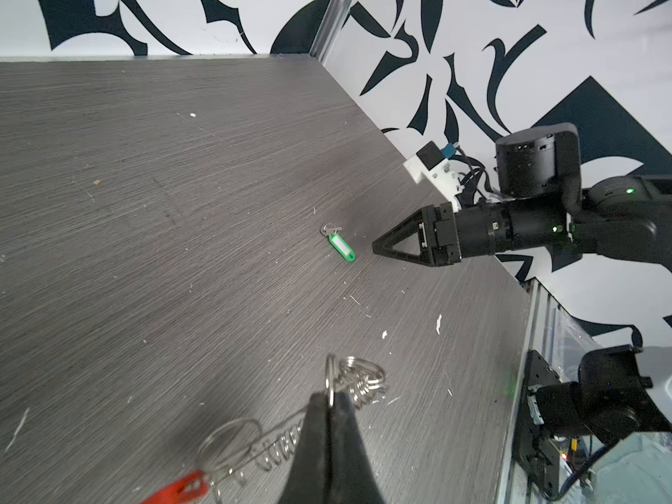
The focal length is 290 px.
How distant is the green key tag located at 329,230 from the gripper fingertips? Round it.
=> Roughly 34 cm
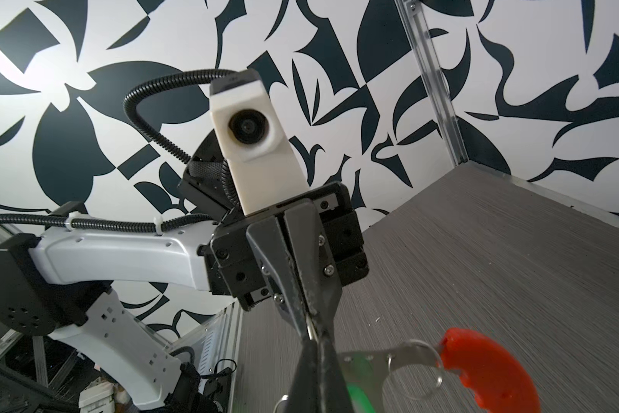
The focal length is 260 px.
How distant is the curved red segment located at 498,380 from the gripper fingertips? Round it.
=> Roughly 8 cm
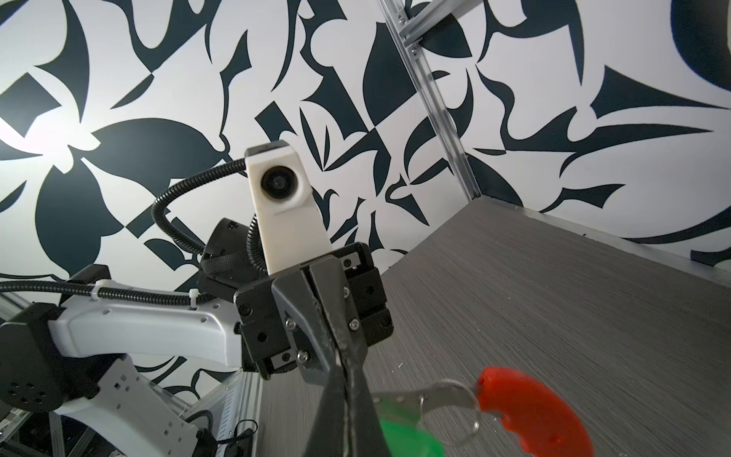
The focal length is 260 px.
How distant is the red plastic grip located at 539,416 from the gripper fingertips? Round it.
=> Roughly 7 cm
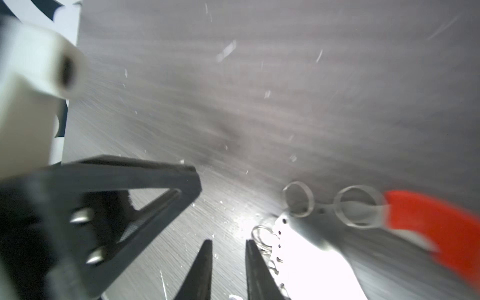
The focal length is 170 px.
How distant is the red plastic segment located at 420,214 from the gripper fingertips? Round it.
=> Roughly 10 cm
